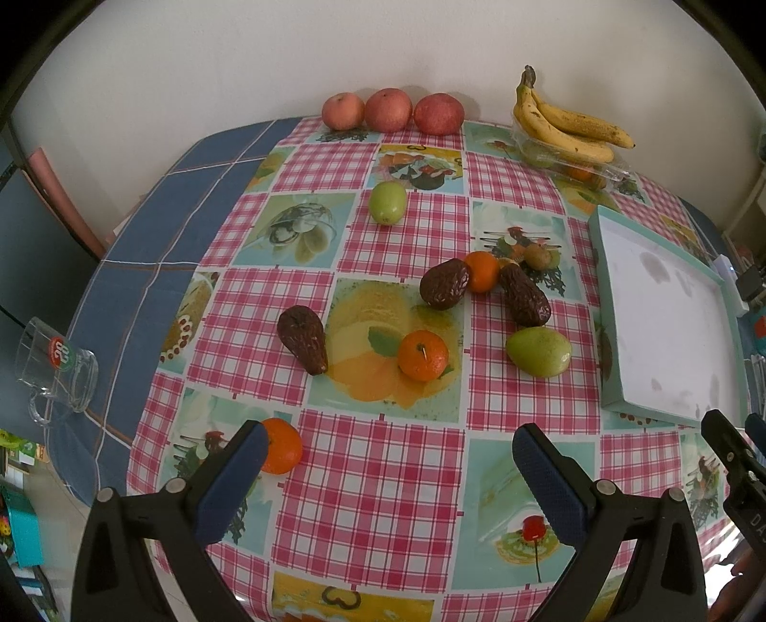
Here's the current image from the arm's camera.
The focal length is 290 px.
From where the picture was taken, the orange near (x=424, y=355) is about 8 inches away.
Measured from the camera, the green fruit near (x=538, y=350) is 7 inches away.
